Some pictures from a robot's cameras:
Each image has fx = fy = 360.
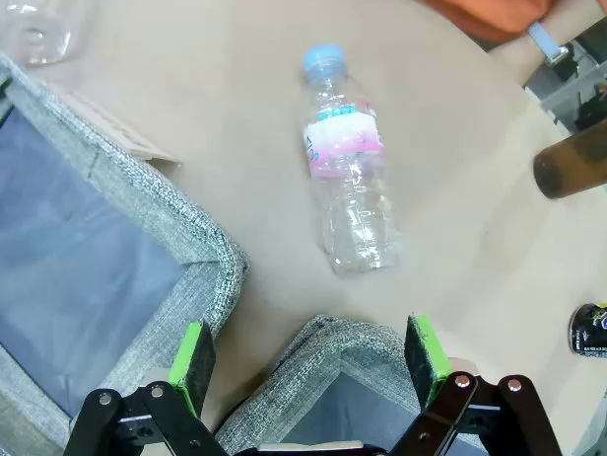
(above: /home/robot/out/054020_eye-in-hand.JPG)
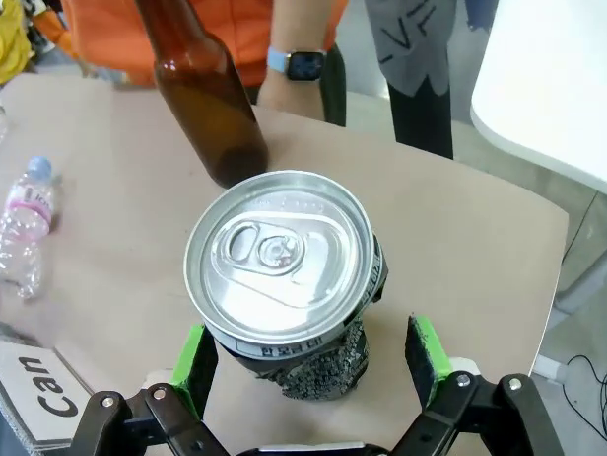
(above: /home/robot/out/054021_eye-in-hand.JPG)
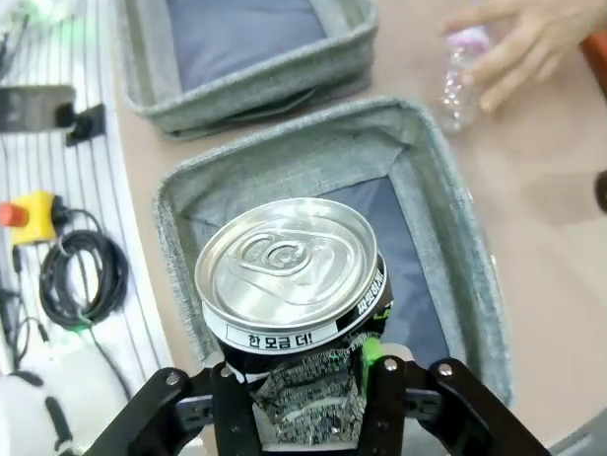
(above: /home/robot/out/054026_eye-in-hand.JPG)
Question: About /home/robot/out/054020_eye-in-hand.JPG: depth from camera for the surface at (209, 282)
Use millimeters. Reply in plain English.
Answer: The surface at (209, 282) sits about 222mm away.

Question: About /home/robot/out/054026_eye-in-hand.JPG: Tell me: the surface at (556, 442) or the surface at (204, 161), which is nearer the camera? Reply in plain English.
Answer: That's the surface at (204, 161).

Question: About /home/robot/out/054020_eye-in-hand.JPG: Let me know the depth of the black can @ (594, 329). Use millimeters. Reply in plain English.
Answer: The camera is 266mm from the black can @ (594, 329).

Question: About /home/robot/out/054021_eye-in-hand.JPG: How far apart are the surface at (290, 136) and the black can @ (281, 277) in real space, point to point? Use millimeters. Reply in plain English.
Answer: Close to 231mm.

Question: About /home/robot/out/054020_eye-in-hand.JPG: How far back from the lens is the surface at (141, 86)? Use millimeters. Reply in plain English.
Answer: I'd estimate 262mm.

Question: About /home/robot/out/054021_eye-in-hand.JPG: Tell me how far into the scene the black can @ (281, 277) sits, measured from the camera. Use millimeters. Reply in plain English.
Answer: Roughly 98mm.

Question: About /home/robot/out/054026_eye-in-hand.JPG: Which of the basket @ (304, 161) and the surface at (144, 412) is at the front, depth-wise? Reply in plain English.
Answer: The surface at (144, 412) is closer to the camera.

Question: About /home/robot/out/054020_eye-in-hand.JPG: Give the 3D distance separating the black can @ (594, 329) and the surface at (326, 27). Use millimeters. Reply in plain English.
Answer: Close to 397mm.

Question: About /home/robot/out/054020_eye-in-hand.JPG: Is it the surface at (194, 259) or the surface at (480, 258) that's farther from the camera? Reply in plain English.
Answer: Looks like the surface at (480, 258).

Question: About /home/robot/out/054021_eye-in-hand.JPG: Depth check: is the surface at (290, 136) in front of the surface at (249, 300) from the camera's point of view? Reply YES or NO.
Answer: NO

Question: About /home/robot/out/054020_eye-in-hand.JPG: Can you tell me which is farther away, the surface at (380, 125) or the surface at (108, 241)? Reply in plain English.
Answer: The surface at (380, 125) is the farther one.

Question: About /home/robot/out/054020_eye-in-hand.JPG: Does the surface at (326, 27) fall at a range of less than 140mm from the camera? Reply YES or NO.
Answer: NO

